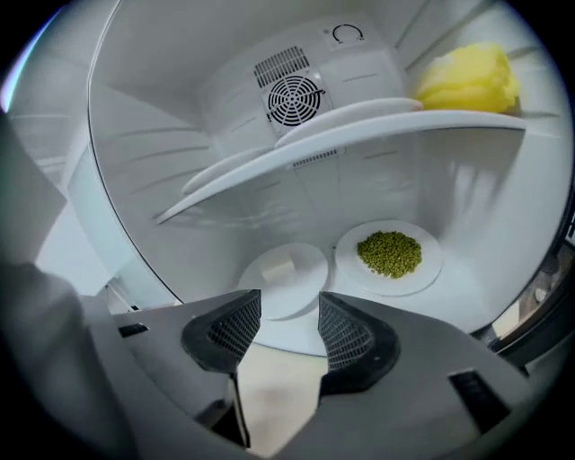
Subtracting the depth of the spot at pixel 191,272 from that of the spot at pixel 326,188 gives 0.060 m.
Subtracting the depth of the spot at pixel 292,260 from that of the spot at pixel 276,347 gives -0.102 m.
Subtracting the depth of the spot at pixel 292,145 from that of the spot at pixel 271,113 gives 0.115 m.
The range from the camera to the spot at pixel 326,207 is 0.241 m.
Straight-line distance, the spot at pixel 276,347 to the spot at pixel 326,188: 0.244 m.
